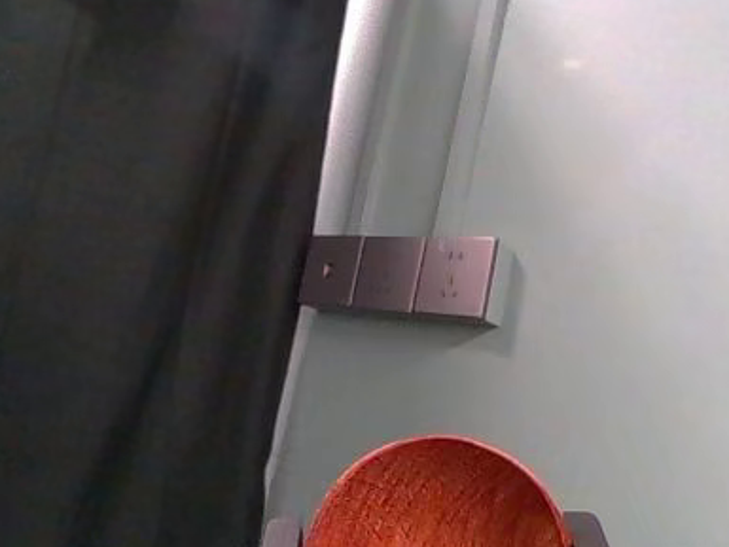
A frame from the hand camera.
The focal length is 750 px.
3D distance between point (351, 27) and point (283, 409) - 50.9 cm
point (472, 2) depth estimate - 90.9 cm
point (343, 233) depth - 92.0 cm
point (339, 430) z distance from camera - 86.0 cm
front-most of point (135, 127), point (351, 27) - point (135, 127)
farthest of point (55, 80) and point (283, 409) - point (283, 409)
